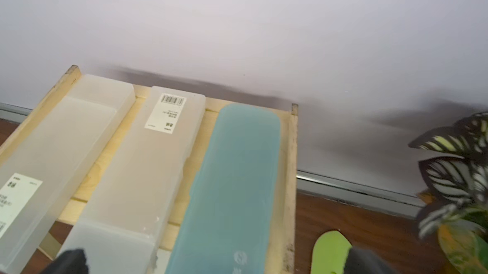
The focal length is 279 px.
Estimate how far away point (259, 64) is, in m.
0.400
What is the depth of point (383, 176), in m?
0.476
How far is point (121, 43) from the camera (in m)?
0.434
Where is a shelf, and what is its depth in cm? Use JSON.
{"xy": [290, 159], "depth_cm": 31.3}
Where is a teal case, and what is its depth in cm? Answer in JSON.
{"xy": [224, 203], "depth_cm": 27.3}
